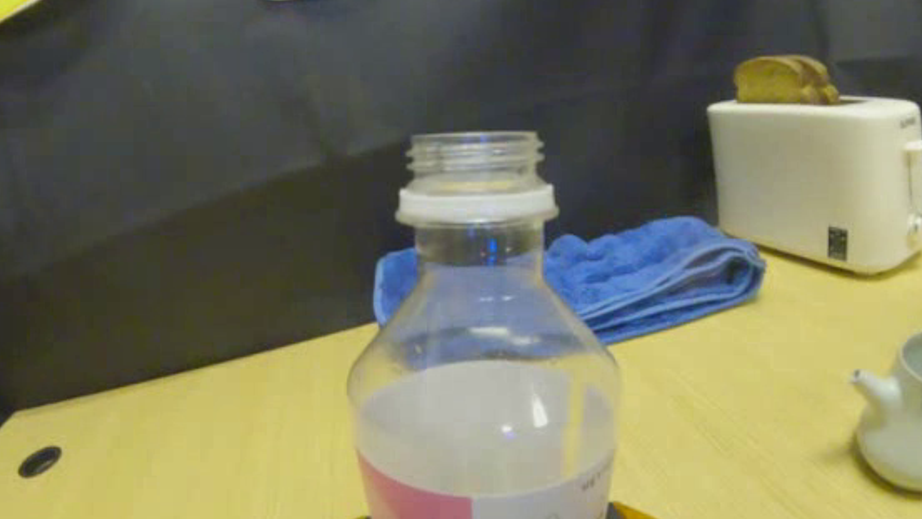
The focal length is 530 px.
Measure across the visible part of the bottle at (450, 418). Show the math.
Actual size ≈ 5.1 cm
Endpoints: (354, 418), (616, 418)
Apparent size = 616 − 354 = 262 px
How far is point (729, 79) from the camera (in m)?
0.534
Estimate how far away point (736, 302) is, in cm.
40.5
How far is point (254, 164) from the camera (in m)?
0.469
